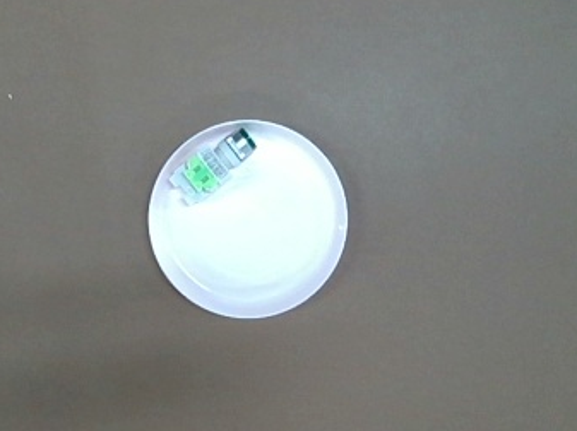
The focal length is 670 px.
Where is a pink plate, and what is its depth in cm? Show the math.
Location: (264, 267)
Endpoints: (148, 219), (346, 219)
Apparent size = 346 - 148 = 198 px
Actual size ≈ 18.6 cm
Depth = focal length × actual size / apparent size = 670 × 18.6 / 198 = 62.9 cm
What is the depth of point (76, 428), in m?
0.659
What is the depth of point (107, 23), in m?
0.621
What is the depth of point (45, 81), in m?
0.628
